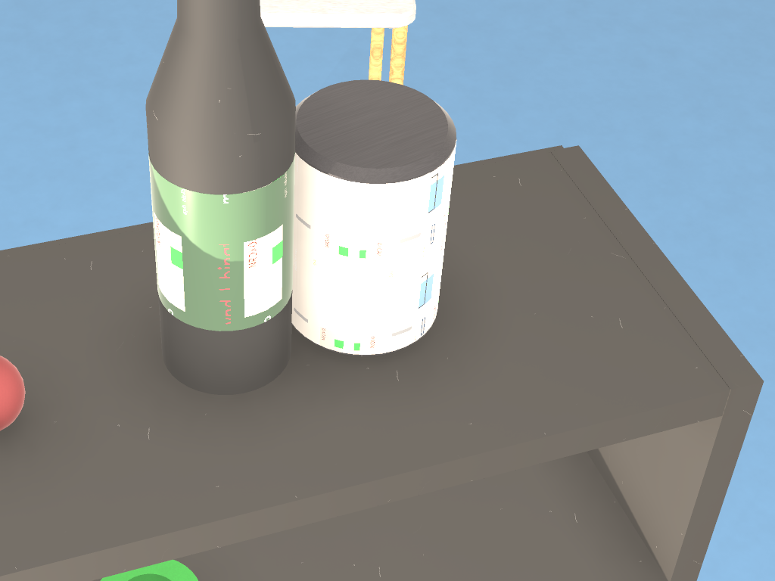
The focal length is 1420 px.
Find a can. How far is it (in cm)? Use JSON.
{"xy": [369, 215], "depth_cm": 60.4}
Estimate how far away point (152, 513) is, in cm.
59.0
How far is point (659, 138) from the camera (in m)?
3.17
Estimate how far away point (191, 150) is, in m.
0.55
